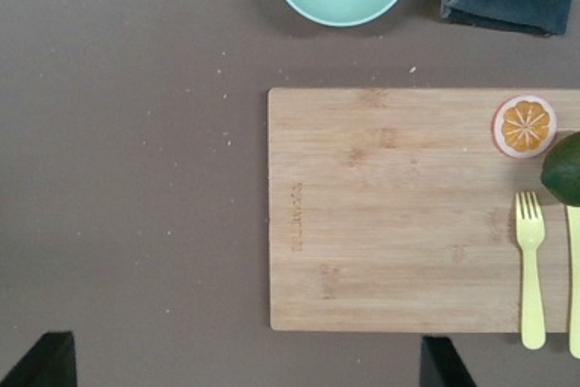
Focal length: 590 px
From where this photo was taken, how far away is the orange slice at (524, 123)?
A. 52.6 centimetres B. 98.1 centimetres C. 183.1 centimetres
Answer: A.
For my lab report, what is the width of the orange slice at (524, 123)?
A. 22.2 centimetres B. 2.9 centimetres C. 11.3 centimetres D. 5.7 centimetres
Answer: D.
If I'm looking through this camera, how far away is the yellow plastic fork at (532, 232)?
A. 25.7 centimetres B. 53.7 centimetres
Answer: B.
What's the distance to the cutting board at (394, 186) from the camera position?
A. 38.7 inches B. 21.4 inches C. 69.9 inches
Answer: B.
